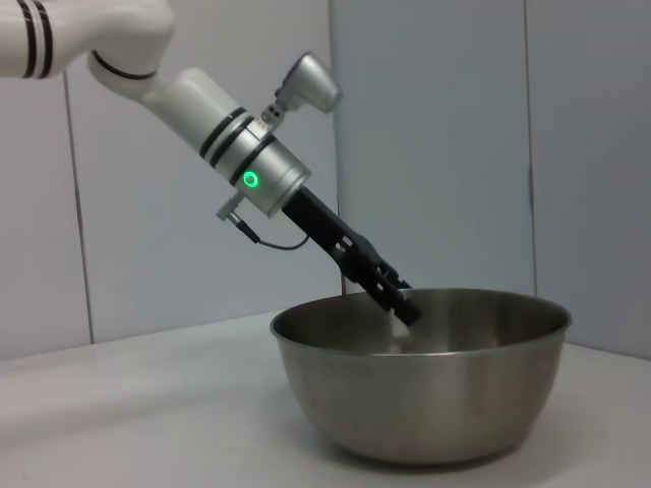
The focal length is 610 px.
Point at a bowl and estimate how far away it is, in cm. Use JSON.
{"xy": [451, 388], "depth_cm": 37.1}
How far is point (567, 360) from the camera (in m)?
0.645
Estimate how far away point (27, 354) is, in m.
0.783
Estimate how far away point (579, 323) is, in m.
0.690
